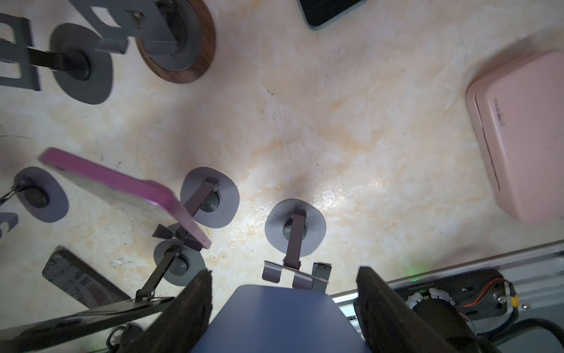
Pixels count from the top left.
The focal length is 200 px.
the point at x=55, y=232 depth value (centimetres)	32.1
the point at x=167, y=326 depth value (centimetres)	6.2
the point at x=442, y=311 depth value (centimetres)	23.4
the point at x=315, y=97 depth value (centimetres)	22.9
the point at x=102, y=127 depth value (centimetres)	26.4
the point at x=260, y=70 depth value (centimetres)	22.6
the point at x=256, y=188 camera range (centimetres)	26.7
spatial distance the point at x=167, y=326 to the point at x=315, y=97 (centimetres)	22.1
